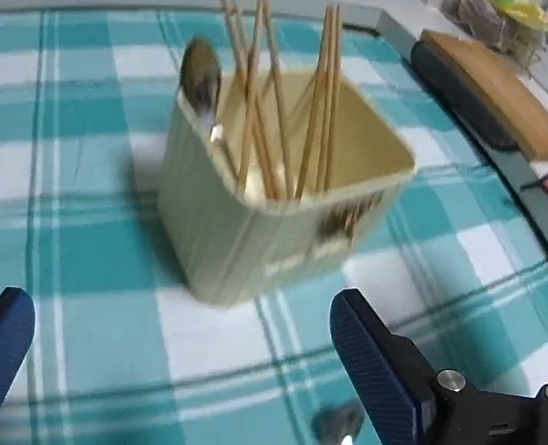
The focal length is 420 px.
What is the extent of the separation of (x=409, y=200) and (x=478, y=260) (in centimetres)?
11.5

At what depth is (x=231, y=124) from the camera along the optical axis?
1.066 feet

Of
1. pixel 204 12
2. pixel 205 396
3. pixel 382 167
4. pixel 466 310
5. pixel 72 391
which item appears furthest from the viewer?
pixel 204 12

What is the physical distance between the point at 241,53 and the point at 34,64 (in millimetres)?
295

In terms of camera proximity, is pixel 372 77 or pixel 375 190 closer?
pixel 375 190

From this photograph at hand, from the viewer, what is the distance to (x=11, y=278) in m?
0.271

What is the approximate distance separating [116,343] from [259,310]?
0.116 m

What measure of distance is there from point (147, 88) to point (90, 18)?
184 mm

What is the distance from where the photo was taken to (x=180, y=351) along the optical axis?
0.953 ft

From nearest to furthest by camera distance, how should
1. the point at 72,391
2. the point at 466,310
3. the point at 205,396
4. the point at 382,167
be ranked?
1. the point at 72,391
2. the point at 205,396
3. the point at 382,167
4. the point at 466,310

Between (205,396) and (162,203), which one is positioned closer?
(205,396)

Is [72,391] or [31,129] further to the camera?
[31,129]

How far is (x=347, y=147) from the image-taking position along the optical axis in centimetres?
36.6

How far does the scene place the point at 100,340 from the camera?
0.894 feet

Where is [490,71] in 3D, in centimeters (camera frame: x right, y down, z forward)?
(41.9, -26.0, 66.7)

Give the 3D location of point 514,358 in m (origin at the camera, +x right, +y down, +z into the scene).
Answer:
(0.272, 0.151, 0.389)

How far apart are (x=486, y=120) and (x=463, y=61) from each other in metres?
0.129

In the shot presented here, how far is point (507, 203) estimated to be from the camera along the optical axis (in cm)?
56.0

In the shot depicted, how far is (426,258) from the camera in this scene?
1.418 feet

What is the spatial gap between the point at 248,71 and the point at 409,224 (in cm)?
25.9

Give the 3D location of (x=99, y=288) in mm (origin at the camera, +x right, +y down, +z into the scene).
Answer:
(-130, 53, 295)

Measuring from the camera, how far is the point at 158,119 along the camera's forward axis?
0.429 m

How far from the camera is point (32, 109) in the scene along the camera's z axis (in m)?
0.378
